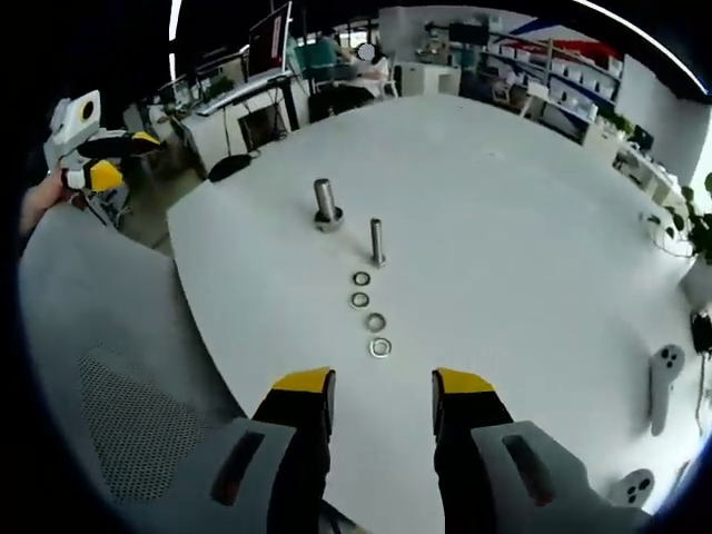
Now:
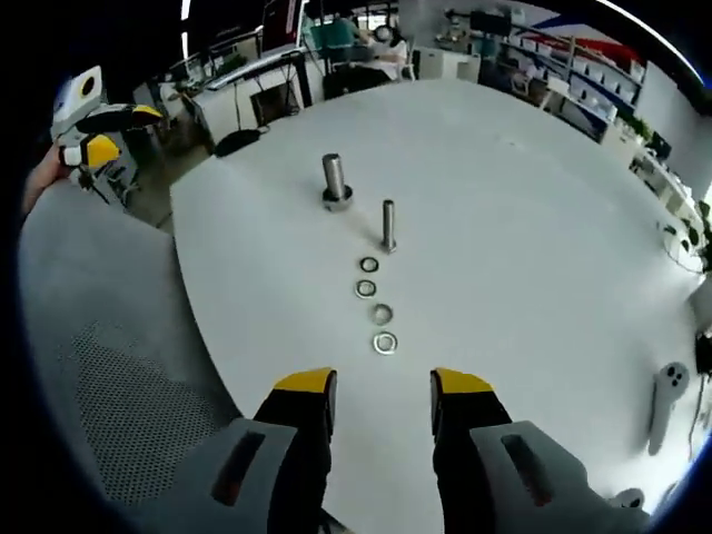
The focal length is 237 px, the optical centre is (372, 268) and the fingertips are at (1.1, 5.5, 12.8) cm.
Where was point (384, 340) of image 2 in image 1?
[379, 345]
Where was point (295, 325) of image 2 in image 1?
[295, 336]
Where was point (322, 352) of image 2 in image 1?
[321, 359]
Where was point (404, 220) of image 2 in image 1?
[392, 235]
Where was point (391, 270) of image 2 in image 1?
[382, 283]
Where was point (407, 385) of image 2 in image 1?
[404, 387]
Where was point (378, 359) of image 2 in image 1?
[374, 363]
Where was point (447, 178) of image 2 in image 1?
[431, 193]
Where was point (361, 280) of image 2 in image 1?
[355, 293]
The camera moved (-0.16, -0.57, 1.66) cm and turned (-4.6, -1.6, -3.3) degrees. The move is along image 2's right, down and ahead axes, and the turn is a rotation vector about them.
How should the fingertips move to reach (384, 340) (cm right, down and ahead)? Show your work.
In image 1: (379, 345)
Lens distortion: too large to triangulate
Estimated depth ≈ 18.0 cm
Right of the camera ≈ 1.0 cm
Down from the camera ≈ 5.7 cm
Offset = (right, down, depth) − fingertips = (1.0, 5.7, 18.0) − (1.1, 5.5, 12.8) = (-0.1, 0.2, 5.2) cm
Would the fingertips close on that exact spot? no
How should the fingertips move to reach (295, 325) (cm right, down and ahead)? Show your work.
In image 1: (295, 336)
Lens distortion: too large to triangulate
Estimated depth ≈ 18.9 cm
Right of the camera ≈ -6.6 cm
Down from the camera ≈ 4.8 cm
Offset = (right, down, depth) − fingertips = (-6.6, 4.8, 18.9) − (1.1, 5.5, 12.8) = (-7.7, -0.7, 6.1) cm
Would the fingertips close on that exact spot? no
